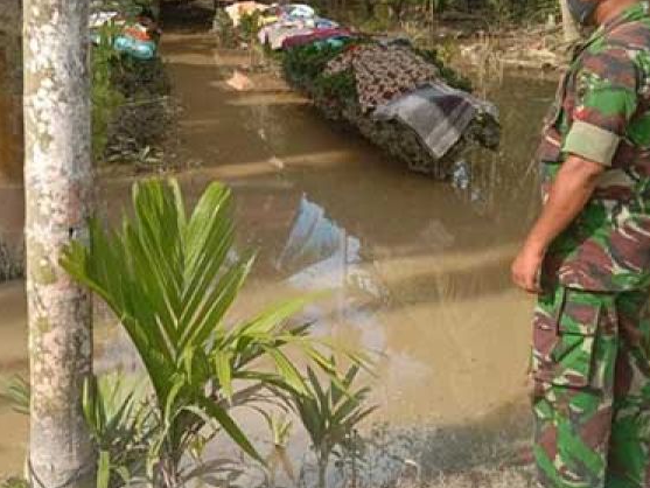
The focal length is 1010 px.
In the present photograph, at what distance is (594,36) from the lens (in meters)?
2.78

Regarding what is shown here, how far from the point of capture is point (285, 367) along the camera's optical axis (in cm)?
303

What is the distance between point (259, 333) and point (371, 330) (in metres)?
2.96

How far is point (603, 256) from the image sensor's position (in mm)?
2811

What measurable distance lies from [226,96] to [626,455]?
977 centimetres

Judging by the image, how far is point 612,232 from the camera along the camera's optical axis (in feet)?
9.21

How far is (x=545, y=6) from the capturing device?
665 inches

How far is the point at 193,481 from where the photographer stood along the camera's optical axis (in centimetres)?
380

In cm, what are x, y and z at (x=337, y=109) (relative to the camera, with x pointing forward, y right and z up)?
(974, 13, 130)

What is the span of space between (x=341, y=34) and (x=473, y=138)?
3350mm

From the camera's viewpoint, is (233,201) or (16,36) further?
(233,201)

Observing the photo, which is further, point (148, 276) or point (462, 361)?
point (462, 361)

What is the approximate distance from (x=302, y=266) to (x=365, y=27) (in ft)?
35.2

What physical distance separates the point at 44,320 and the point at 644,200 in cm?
176

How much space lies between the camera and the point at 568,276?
9.34 ft

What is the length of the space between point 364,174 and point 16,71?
143 inches

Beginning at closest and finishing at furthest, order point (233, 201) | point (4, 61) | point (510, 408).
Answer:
point (510, 408) < point (4, 61) < point (233, 201)

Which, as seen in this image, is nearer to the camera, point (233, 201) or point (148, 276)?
point (148, 276)

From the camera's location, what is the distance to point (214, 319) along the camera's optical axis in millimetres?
3100

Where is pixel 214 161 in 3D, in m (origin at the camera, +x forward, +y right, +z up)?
(9.43, -1.03, 0.77)

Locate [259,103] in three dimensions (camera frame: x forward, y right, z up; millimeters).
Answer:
(11984, -772, 1671)

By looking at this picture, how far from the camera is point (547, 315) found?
9.64 feet

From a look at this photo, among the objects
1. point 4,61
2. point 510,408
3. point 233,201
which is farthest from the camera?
point 233,201
